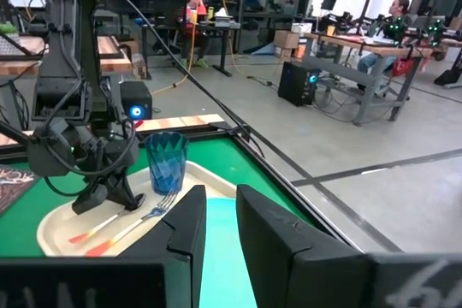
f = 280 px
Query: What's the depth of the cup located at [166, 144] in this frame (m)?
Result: 0.591 meters.
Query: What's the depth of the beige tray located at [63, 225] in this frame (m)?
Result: 0.500 meters.
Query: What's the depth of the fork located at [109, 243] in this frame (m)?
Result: 0.473 meters.
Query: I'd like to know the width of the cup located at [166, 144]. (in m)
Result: 0.074 meters.
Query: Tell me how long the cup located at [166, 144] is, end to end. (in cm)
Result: 12.2 centimeters.
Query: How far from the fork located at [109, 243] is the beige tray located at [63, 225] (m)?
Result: 0.098 meters.
